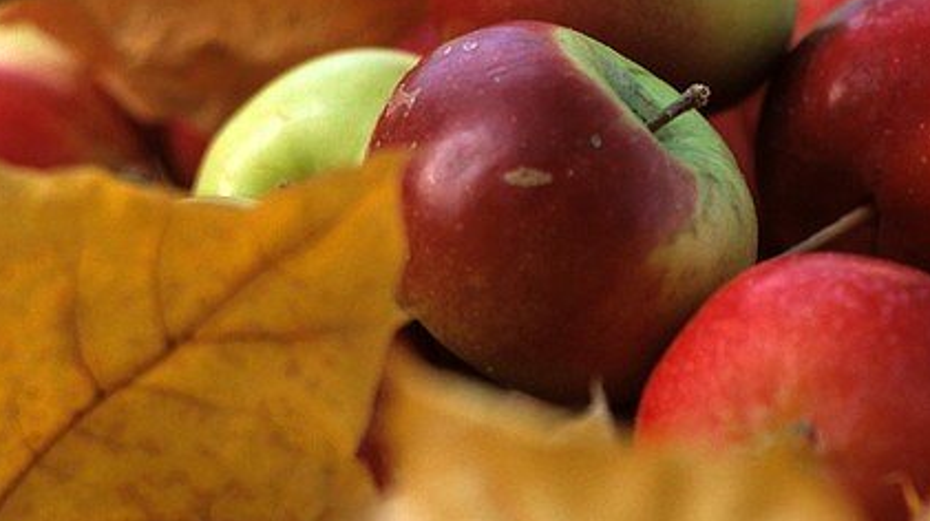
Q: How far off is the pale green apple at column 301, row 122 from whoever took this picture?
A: 61.8 cm
